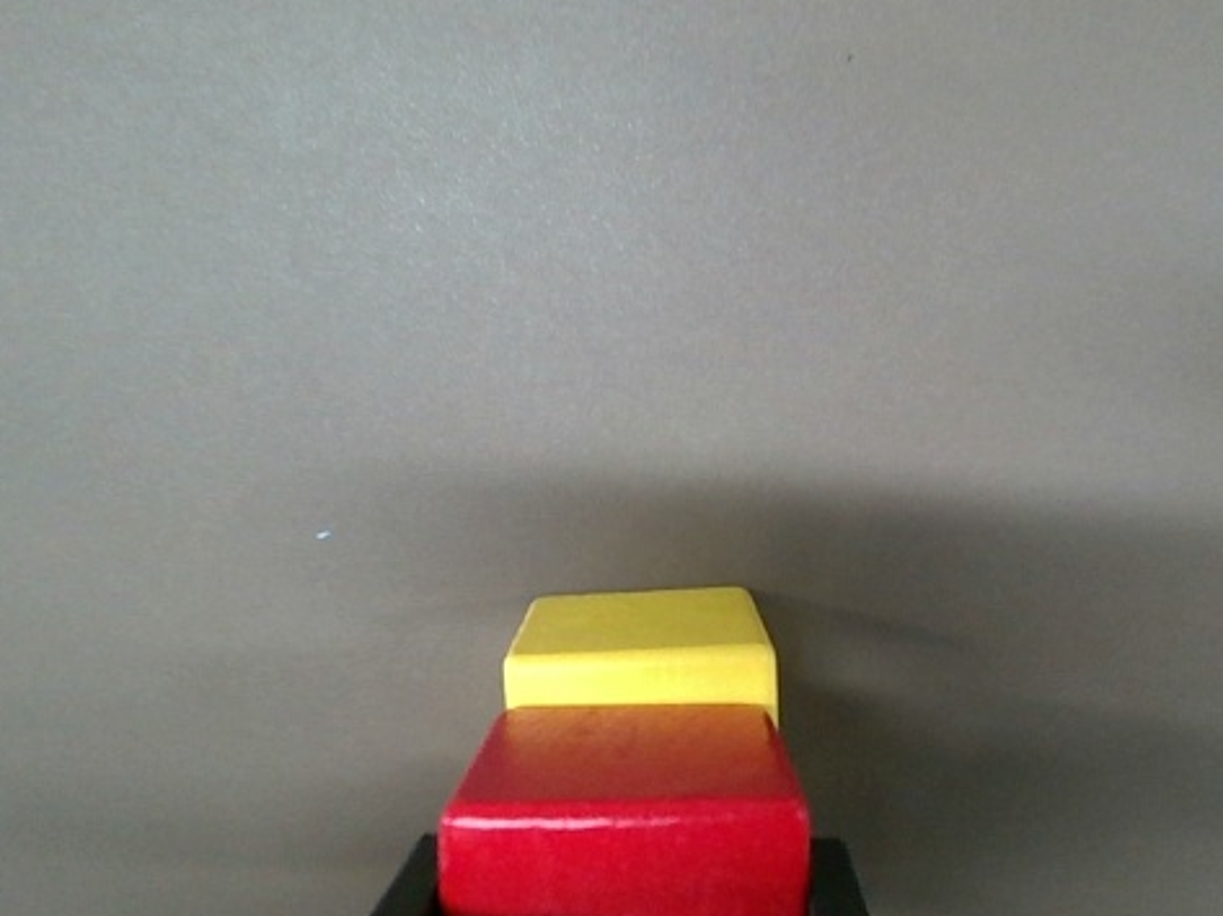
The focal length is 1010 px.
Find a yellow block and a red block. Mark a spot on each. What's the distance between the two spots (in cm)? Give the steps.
Yellow block: at (639, 650), depth ~ 18.4 cm
Red block: at (627, 901), depth ~ 14.0 cm
Gap in the image plane ~ 2.9 cm
Depth gap = 18.4 - 14.0 = 4.4 cm
Distance = sqrt(gap in the image plane**2 + depth gap**2) = sqrt(2.9**2 + 4.4**2) = 5.3 cm
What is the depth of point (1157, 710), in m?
0.240
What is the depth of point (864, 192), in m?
0.218
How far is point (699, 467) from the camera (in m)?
0.226
